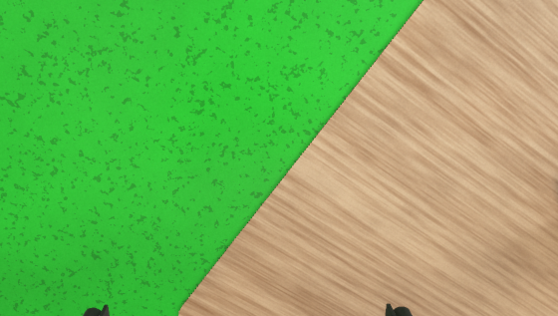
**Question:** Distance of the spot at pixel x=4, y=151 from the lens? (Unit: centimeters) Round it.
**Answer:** 15 cm

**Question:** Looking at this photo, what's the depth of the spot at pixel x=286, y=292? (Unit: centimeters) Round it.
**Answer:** 19 cm

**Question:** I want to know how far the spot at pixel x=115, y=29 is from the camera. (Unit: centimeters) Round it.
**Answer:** 14 cm

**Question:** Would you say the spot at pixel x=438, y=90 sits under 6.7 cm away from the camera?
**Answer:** No

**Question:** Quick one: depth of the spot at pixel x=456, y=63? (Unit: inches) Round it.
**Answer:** 6 in

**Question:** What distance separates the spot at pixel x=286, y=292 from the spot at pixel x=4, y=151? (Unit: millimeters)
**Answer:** 131 mm

